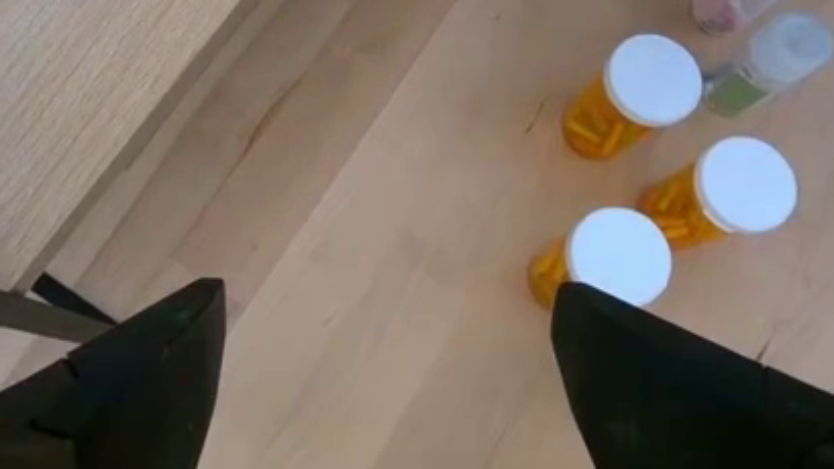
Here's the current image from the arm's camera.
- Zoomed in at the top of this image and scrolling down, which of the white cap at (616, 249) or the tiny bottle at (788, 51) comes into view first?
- the tiny bottle
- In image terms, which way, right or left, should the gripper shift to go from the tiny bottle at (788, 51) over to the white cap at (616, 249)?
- left
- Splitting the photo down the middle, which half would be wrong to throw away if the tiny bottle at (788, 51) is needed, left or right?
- right
